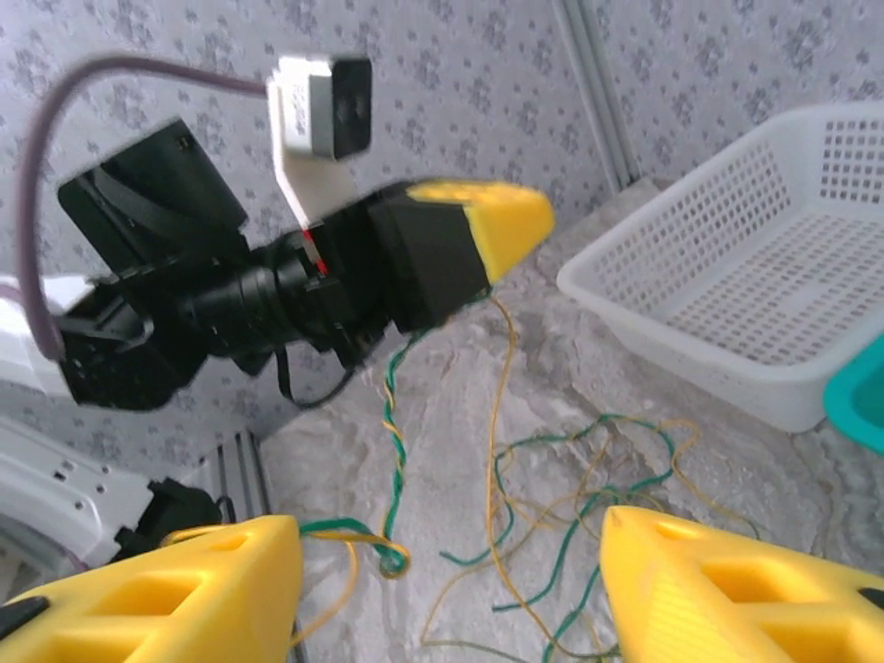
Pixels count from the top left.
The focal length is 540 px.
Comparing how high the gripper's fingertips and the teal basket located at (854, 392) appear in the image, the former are lower.
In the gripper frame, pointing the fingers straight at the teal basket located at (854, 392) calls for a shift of 23cm right and 8cm down.
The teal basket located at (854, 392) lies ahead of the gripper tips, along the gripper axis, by 18cm.
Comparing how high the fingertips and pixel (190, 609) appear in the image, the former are higher.
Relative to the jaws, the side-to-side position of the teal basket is 23cm right.
